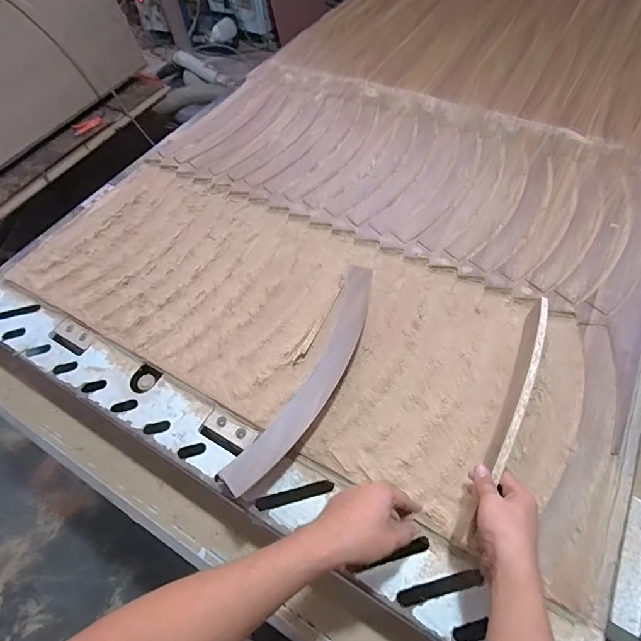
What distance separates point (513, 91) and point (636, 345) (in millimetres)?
831

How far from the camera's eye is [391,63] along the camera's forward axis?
4.442 feet

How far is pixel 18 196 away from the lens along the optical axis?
6.036ft

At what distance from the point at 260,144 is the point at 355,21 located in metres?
0.802

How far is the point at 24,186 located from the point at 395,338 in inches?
76.57

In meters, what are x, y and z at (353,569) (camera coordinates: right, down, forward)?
(0.047, 0.353, 0.593)

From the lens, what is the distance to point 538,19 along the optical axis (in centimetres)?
142.3

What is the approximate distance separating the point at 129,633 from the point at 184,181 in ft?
3.202

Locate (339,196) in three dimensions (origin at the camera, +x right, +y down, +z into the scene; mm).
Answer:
(44, -296, 1003)

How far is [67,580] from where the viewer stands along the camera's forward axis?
4.440 ft

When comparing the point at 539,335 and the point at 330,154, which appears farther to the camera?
the point at 330,154

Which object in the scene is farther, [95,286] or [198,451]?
[95,286]

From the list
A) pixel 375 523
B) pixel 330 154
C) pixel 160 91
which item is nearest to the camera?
pixel 375 523

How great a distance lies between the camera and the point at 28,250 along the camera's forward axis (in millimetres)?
995

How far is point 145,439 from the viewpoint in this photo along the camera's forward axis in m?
0.724

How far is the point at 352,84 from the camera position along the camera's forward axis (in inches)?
50.25

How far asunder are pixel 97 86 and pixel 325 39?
1.280 meters

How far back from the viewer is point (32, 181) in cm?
189.8

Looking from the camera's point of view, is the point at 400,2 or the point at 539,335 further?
the point at 400,2

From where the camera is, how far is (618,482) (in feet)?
2.091

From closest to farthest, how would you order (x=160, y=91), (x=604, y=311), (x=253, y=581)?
(x=253, y=581) < (x=604, y=311) < (x=160, y=91)

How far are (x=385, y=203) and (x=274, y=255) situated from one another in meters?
0.289

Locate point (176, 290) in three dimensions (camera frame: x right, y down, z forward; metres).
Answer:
(-0.300, -0.062, 0.874)
